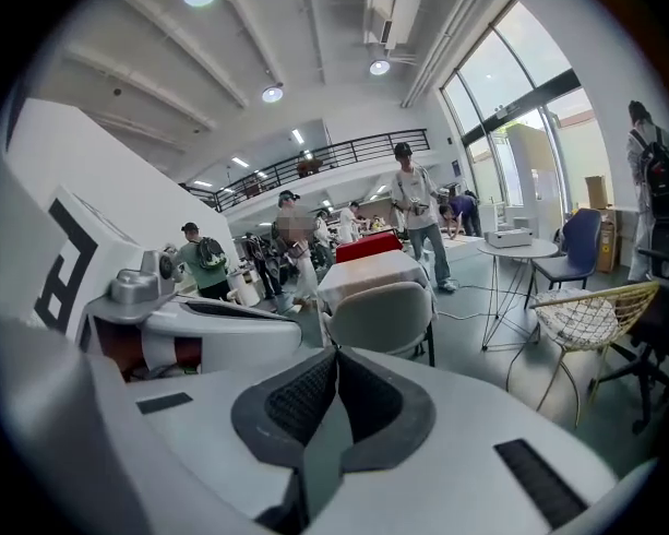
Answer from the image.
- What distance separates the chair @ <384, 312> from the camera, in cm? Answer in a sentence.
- The chair @ <384, 312> is at a depth of 46.6 cm.
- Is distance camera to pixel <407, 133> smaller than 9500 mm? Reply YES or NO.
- YES
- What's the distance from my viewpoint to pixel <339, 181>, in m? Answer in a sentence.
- The distance between the lens and pixel <339, 181> is 4.383 m.
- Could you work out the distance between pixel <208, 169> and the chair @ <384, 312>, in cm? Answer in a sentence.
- The 3D distance between pixel <208, 169> and the chair @ <384, 312> comes to 645.1 cm.
